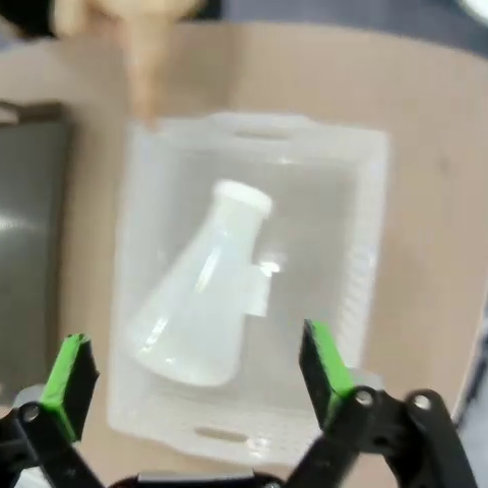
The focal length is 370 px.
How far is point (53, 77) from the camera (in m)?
0.414
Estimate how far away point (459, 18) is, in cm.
87.9
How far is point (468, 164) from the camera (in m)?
0.290
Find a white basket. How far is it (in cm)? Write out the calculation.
Location: (322, 173)
Opposite edges: (116, 272), (371, 301)
Apparent size = sqrt((371 - 116)^2 + (301 - 272)^2) = 257 px
Physical size: about 20.9 cm
Depth = focal length * physical size / apparent size = 370 * 20.9 / 257 = 30.1 cm
